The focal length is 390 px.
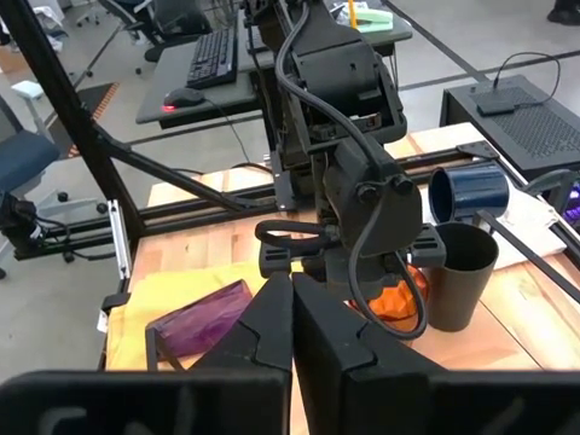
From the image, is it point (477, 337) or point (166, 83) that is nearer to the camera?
point (477, 337)

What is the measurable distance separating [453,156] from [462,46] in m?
2.90

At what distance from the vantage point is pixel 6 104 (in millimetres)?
1888

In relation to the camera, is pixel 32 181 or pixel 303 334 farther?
pixel 32 181

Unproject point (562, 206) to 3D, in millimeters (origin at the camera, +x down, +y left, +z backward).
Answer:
(-21, -494, -751)

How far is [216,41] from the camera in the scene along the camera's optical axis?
136.0 cm

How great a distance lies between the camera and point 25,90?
1803 mm

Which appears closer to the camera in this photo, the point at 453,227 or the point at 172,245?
the point at 453,227

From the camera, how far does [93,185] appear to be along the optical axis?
2.49m

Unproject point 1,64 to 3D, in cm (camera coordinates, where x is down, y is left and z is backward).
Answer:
(-175.3, 329.4, -419.2)

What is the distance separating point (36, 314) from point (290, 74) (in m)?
1.94

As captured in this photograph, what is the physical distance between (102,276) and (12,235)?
1195 mm

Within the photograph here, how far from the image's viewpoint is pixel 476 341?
507mm

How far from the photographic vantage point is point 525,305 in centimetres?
57.9

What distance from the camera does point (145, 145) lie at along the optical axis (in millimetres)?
2756

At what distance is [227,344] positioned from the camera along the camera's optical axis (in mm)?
65

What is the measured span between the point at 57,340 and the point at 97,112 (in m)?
2.29
